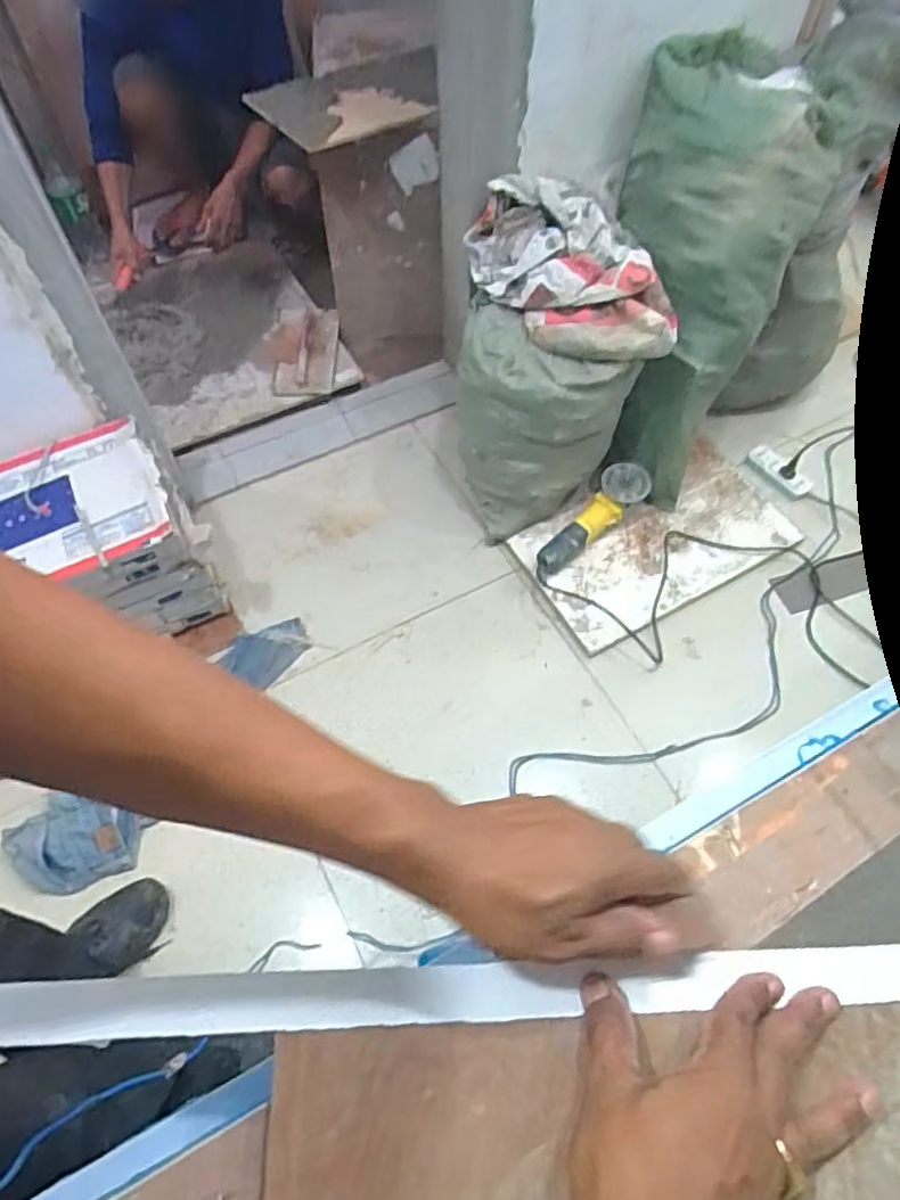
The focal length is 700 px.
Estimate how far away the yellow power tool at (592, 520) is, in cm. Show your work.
Edge pixels: (536, 566), (647, 471)
Physical size across the line of sight ≈ 30.3 cm
Apparent size = sqrt((647 - 536)^2 + (566 - 471)^2) = 146 px
Distance from the camera = focal length * physical size / apparent size = 700 * 30.3 / 146 = 145.3 cm
